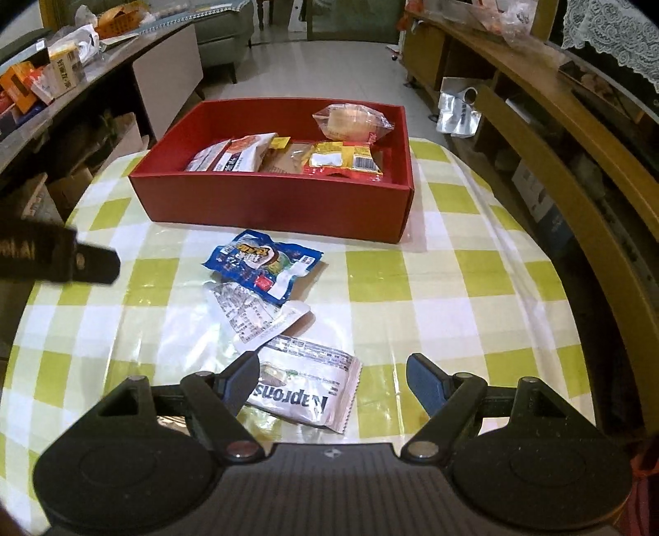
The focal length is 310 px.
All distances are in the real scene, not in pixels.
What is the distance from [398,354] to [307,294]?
93 millimetres

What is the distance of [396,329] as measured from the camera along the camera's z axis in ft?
0.813

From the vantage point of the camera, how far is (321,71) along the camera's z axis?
1.285 m

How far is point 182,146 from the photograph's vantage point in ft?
1.102

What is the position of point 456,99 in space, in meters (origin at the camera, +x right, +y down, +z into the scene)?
(0.351, -0.529, 0.703)

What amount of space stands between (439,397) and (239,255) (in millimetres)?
214

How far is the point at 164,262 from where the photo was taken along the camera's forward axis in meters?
0.281

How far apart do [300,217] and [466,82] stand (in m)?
0.854

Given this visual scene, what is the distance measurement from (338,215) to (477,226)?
0.538 feet

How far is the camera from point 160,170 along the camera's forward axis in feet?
0.994

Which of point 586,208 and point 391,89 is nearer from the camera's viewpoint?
point 586,208

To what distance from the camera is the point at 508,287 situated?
0.271 meters

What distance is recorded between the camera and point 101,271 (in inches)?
4.28

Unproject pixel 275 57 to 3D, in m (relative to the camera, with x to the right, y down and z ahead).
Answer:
(-0.355, -1.398, 1.469)

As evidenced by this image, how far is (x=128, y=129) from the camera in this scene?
0.564 metres

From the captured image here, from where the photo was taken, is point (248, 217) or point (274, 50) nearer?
point (248, 217)

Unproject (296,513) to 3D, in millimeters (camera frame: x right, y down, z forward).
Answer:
(-6, 36, 39)

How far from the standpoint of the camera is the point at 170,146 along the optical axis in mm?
311

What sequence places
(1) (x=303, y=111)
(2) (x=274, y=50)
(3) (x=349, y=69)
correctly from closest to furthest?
(1) (x=303, y=111)
(3) (x=349, y=69)
(2) (x=274, y=50)

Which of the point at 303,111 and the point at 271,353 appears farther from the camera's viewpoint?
the point at 303,111

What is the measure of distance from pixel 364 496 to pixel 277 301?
20.6 centimetres

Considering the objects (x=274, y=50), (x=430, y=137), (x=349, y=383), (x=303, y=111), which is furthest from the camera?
(x=274, y=50)

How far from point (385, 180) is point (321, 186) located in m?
0.134
